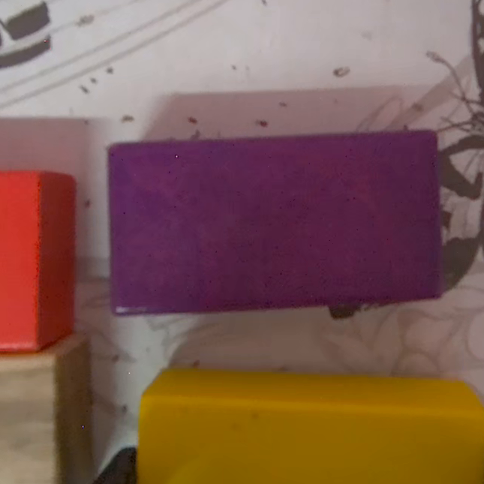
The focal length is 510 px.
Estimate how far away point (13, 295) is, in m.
0.09
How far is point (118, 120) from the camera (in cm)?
10.4
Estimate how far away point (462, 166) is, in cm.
10.7
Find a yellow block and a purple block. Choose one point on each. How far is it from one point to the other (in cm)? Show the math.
Yellow block: pixel (307, 479), depth: about 8.8 cm
Purple block: pixel (272, 223), depth: about 9.0 cm
Offset across the image: about 4.2 cm
Depth offset = 9.0 - 8.8 = 0.2 cm
Total distance = sqrt(offset across the image^2 + depth offset^2) = sqrt(4.2^2 + 0.2^2) = 4.2 cm
